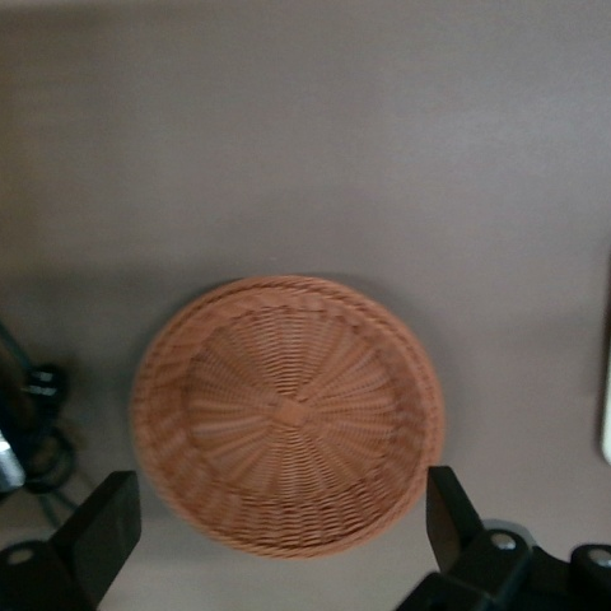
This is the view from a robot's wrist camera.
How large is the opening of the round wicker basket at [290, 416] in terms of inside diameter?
Approximately 27.4 cm
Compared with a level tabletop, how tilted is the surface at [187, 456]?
Approximately 51°
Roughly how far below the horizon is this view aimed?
Approximately 76°
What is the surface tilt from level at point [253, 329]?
Approximately 8°
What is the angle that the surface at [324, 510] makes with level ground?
Approximately 53°
